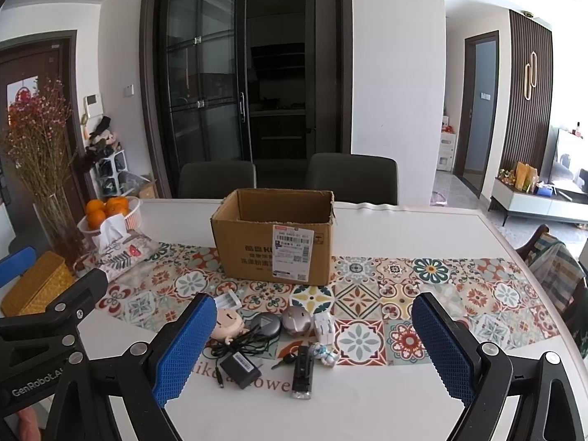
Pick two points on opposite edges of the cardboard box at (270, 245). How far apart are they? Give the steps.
Real size ≈ 20.8 cm
Opposite edges: (269, 281), (273, 189)
Apparent size = √((273 − 269)² + (281 − 189)²) = 92 px
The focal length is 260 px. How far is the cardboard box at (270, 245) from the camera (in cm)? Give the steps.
Distance from the camera = focal length × real size / apparent size = 260 × 20.8 / 92 = 58.8 cm
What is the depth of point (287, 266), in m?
0.501
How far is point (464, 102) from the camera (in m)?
2.978
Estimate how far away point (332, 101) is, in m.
1.649
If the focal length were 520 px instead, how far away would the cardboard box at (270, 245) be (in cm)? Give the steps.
Distance from the camera = focal length × real size / apparent size = 520 × 20.8 / 92 = 117.6 cm
